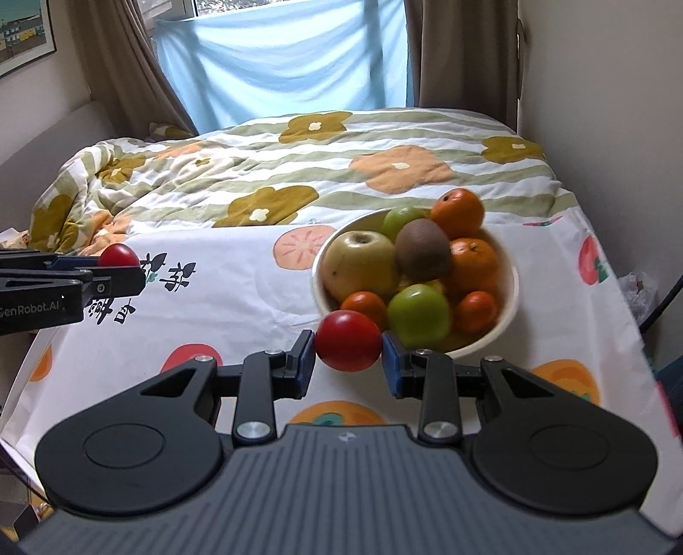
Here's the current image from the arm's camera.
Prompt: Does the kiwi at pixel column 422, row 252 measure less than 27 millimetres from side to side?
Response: No

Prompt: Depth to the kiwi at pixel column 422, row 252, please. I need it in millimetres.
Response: 261 millimetres

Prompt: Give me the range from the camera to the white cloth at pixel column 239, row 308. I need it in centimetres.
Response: 32.4 centimetres

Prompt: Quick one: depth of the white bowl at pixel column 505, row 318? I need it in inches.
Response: 9.4 inches

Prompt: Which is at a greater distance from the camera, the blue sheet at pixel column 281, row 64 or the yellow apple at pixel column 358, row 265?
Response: The blue sheet

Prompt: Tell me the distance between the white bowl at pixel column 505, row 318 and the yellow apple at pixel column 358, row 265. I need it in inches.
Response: 5.2 inches

